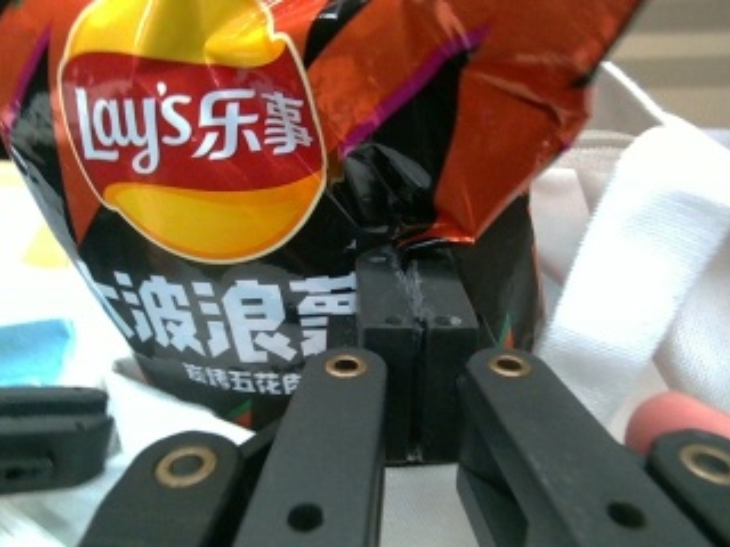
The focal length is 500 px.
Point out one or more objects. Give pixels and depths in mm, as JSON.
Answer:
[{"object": "chip bag", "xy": [231, 172], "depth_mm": 105}]

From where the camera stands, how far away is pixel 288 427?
62 mm

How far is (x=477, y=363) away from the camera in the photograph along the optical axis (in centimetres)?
7.6

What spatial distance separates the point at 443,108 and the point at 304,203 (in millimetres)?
35

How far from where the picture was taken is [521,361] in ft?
0.250

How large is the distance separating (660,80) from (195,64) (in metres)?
1.505

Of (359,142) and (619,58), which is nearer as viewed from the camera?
(359,142)

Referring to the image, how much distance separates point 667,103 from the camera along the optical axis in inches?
51.45

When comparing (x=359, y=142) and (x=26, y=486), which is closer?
(x=359, y=142)

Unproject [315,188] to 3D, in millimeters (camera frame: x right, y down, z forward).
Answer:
(-10, -18, 104)

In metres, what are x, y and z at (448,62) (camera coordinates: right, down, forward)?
(0.015, -0.037, 0.087)

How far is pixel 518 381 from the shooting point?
0.071 m

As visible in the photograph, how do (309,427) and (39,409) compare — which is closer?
(309,427)

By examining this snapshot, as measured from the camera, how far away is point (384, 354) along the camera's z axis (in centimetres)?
8.3

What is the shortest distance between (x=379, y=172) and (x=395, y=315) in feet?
0.100

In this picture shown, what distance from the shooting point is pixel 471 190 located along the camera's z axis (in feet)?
0.336

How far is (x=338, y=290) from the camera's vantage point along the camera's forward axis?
0.123m
